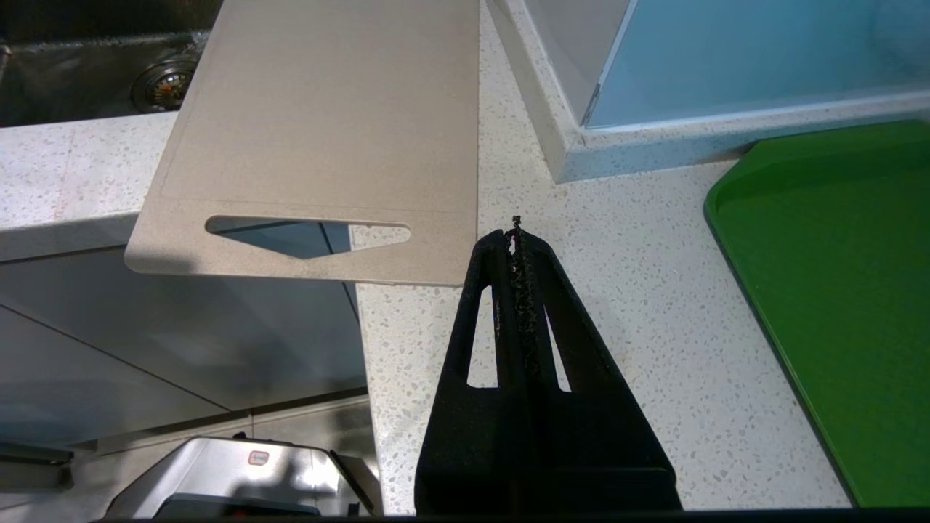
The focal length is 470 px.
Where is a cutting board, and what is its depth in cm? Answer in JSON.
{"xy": [324, 135], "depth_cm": 40.0}
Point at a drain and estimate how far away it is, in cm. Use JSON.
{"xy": [160, 88], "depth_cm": 68.1}
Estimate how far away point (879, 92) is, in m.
0.43
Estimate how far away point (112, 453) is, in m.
1.03
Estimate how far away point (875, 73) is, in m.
0.40
